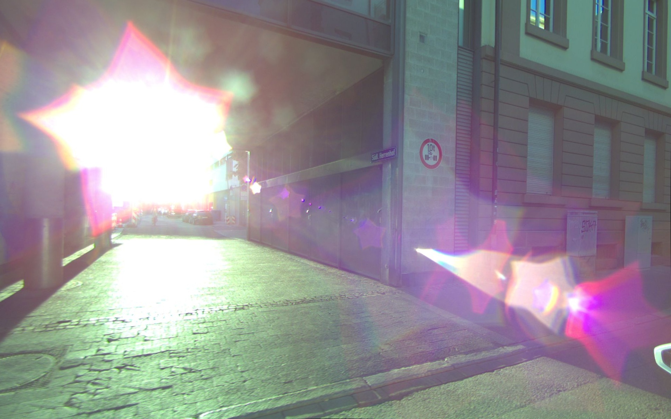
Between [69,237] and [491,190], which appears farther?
[69,237]

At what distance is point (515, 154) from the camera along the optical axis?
783 cm

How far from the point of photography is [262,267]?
8.23 metres

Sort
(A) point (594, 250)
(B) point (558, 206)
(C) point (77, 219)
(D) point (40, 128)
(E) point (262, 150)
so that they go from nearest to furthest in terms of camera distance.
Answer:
(D) point (40, 128) → (B) point (558, 206) → (A) point (594, 250) → (C) point (77, 219) → (E) point (262, 150)

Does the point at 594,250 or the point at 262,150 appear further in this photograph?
the point at 262,150

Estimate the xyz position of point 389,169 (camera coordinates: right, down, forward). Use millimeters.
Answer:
(974, -764, 6454)

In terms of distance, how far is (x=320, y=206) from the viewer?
366 inches

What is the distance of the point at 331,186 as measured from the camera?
871 centimetres

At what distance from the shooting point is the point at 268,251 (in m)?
11.6

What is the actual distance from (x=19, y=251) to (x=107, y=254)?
3617 mm

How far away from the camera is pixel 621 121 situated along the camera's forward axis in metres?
9.94

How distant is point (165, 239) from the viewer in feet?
49.4

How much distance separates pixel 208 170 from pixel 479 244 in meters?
43.8

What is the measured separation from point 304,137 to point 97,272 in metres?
6.25

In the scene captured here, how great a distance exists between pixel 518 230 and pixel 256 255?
7.06 meters

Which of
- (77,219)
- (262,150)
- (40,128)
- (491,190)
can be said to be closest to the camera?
(40,128)

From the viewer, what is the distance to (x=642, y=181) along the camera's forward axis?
1103cm

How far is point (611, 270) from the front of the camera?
9.19 meters

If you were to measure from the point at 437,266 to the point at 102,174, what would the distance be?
11.2 meters

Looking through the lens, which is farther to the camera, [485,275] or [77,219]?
[77,219]

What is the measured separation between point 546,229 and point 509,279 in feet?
6.36

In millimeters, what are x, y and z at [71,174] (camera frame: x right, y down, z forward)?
(-7905, -1084, 10212)

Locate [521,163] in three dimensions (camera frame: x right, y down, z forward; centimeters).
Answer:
(420, -107, 790)
